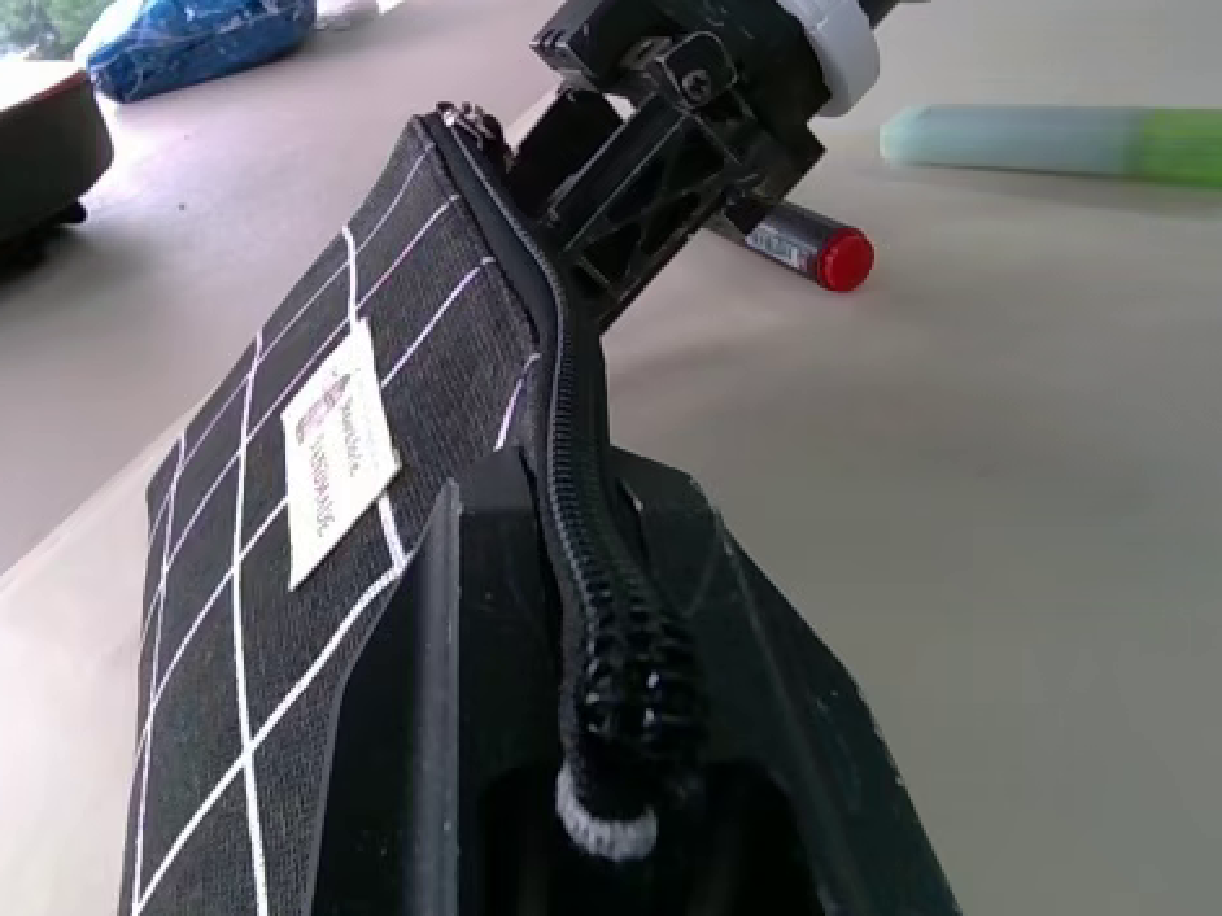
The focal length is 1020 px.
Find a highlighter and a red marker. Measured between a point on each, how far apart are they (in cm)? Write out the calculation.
Highlighter: at (1085, 141), depth ~ 31.1 cm
Red marker: at (800, 245), depth ~ 29.1 cm
Gap in the image plane ~ 10.3 cm
Depth gap = 31.1 - 29.1 = 2.0 cm
Straight-line distance = sqrt(gap in the image plane**2 + depth gap**2) = sqrt(10.3**2 + 2.0**2) = 10.5 cm
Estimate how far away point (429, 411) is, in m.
0.144
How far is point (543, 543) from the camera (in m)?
0.075
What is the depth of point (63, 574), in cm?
26.1
